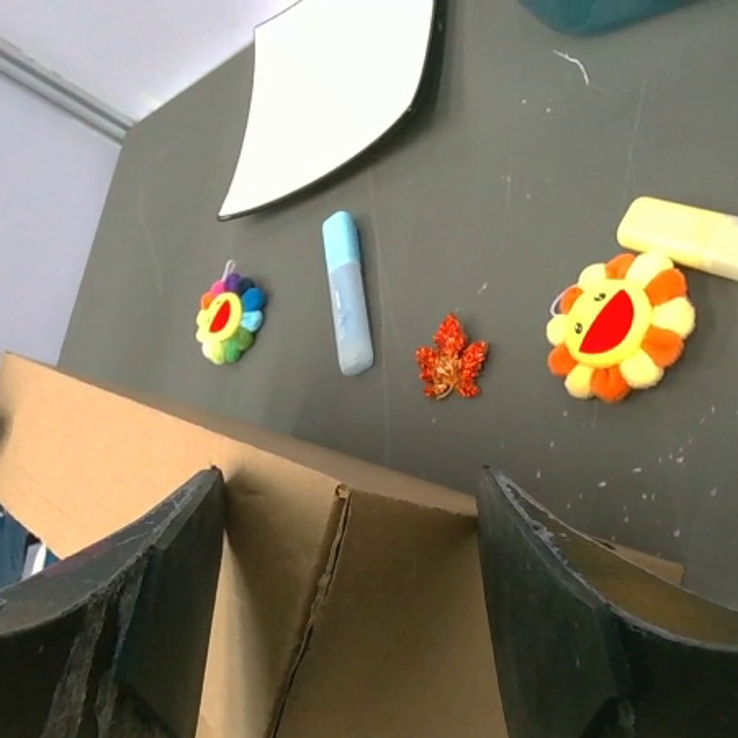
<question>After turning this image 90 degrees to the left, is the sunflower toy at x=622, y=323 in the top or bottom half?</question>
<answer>Top</answer>
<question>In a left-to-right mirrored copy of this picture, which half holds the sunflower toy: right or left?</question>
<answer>Left</answer>
